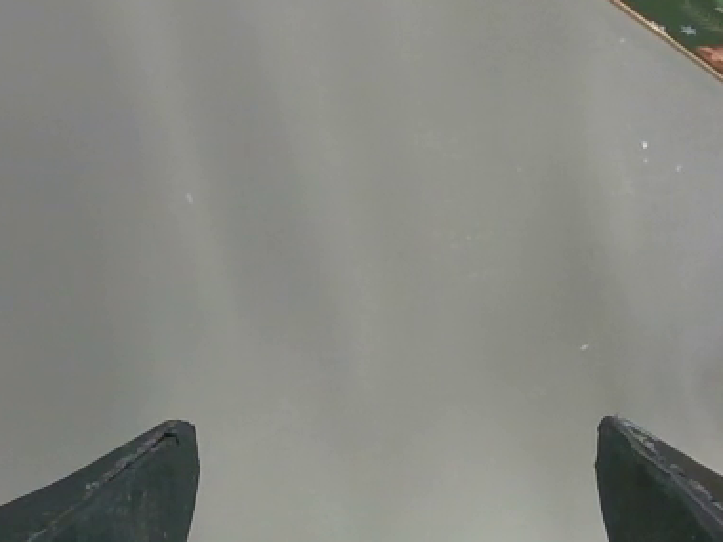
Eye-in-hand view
Find the depth of point (x=495, y=516).
A. 1.046 metres
B. 0.579 metres
C. 0.178 metres
D. 0.321 metres
-> D. 0.321 metres
What depth would a depth sensor at the camera report for point (x=23, y=62)?
A. 1.143 metres
B. 0.123 metres
C. 0.544 metres
D. 0.259 metres
-> D. 0.259 metres
What depth does the camera see point (x=474, y=39) at?
A. 0.306 metres
B. 0.068 metres
C. 0.649 metres
D. 0.144 metres
-> A. 0.306 metres
Are the camera and point (x=622, y=138) separated by more than 0.72 metres?
A. Yes
B. No
-> B. No
What's the camera depth reading for point (x=27, y=479)?
A. 0.264 metres
B. 0.425 metres
C. 0.684 metres
-> A. 0.264 metres
Is point (x=262, y=334) out past 0.6 metres from the camera?
A. No
B. Yes
-> A. No
Please report the distance between the lens and point (x=372, y=241).
A. 0.166 metres
B. 0.093 metres
C. 0.298 metres
-> C. 0.298 metres
